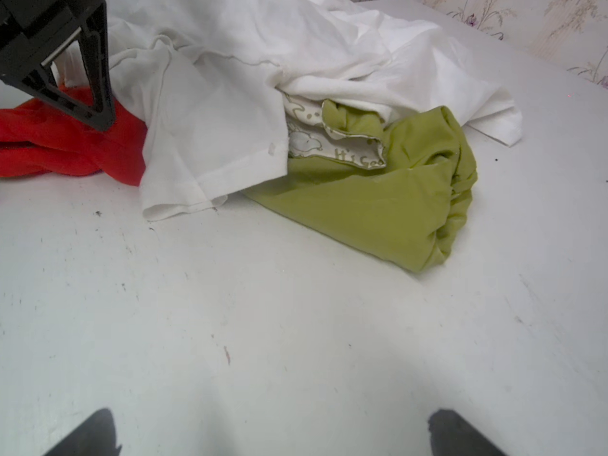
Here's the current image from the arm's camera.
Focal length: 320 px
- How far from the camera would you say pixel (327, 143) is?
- 254 millimeters, roughly.
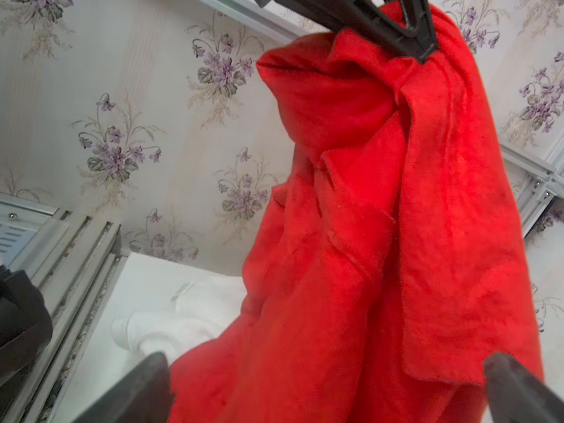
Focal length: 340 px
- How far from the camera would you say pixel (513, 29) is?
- 507 millimeters, roughly.
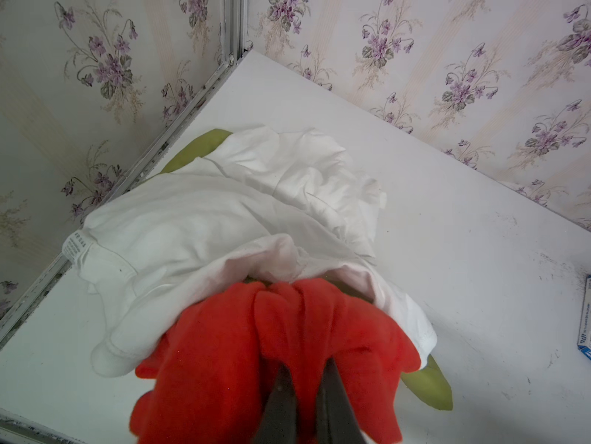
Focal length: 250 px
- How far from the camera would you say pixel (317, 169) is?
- 471 millimeters, roughly.
